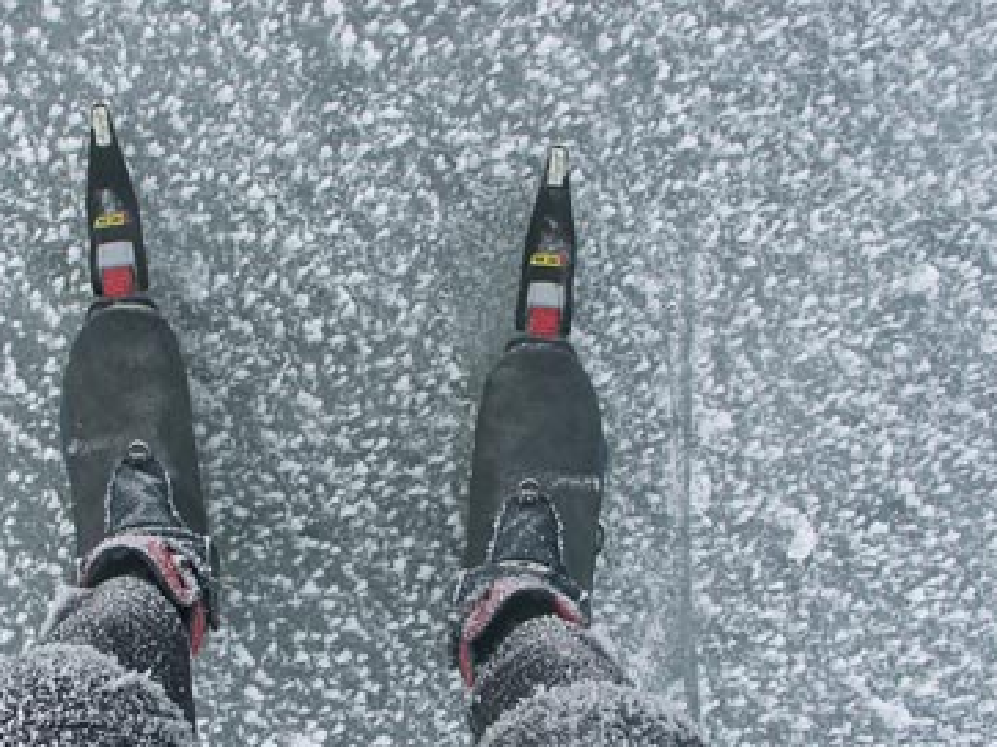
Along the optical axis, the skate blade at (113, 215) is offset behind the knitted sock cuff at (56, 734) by nineteen centimetres.
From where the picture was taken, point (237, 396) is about one hundred three centimetres away.
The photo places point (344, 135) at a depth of ninety-nine centimetres.
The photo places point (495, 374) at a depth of ninety-nine centimetres.
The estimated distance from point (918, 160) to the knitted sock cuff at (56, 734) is seventy-one centimetres.
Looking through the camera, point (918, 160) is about ninety-eight centimetres away.
